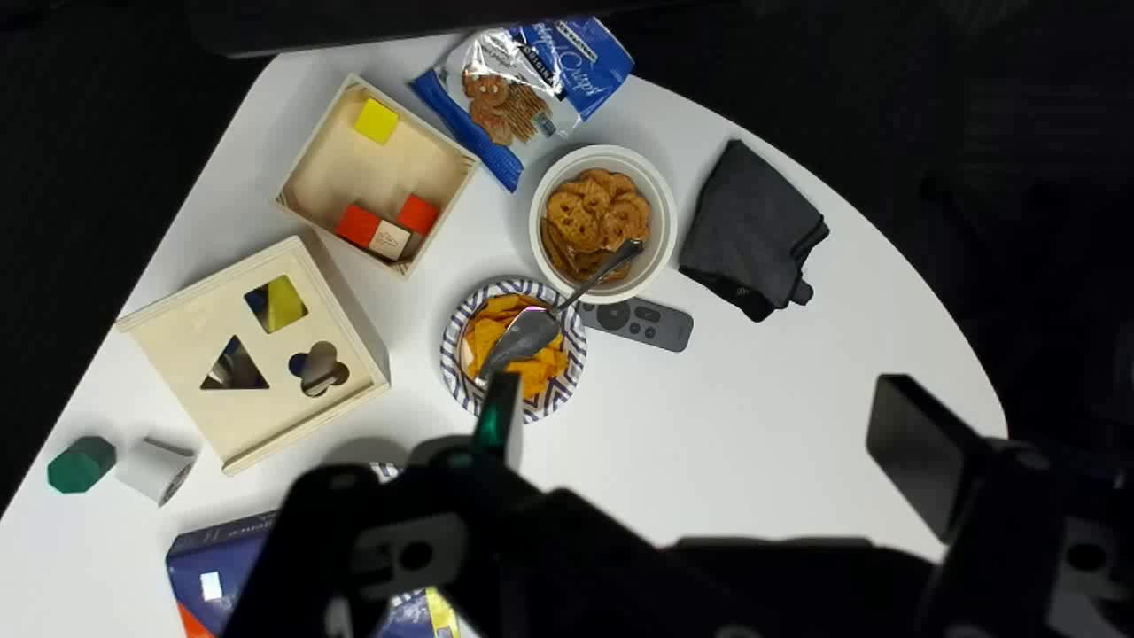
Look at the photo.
In this photo, the way the dark cloth at [757, 231] must go, left or right, to reach the blue-patterned bowl at [466, 392] is left.
The side of the image the dark cloth at [757, 231] must move toward to reach the snack bag at [525, 81] is the left.
In the camera's frame, moving the dark cloth at [757, 231] to where the round white bowl at [612, 158] is takes 6.6 in to the left, 2.4 in up and 3.2 in back.
